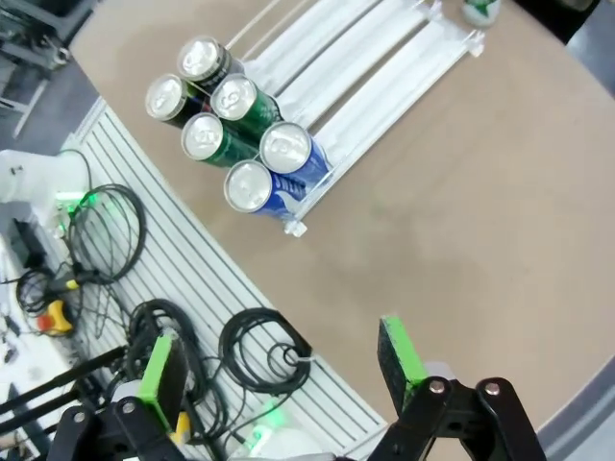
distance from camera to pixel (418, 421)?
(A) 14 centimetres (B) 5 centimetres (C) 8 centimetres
C

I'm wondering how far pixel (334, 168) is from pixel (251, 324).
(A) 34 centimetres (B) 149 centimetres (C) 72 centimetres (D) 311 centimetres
A

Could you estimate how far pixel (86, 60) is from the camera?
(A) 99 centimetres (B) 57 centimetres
B

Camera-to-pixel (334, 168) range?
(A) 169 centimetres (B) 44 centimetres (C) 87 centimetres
B

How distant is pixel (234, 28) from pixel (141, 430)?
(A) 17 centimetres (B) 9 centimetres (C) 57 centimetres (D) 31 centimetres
C

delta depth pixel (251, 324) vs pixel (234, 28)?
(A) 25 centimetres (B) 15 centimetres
B

